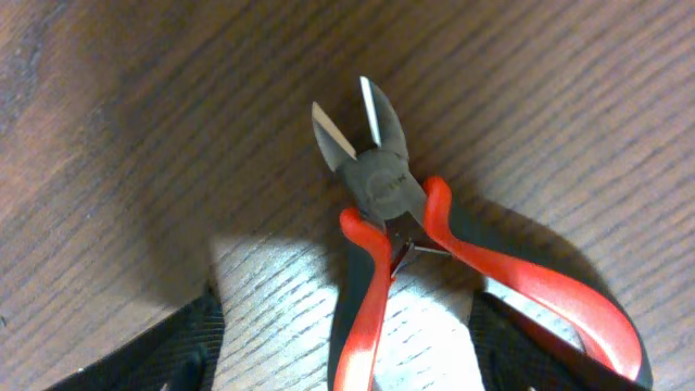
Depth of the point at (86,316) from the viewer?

0.099 metres

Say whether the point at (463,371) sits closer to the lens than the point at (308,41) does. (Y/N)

N

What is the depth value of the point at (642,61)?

0.074 metres

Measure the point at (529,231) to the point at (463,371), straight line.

0.046 metres

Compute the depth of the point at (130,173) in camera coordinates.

0.085 metres

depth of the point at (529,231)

0.087 metres

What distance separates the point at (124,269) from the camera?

0.093 metres

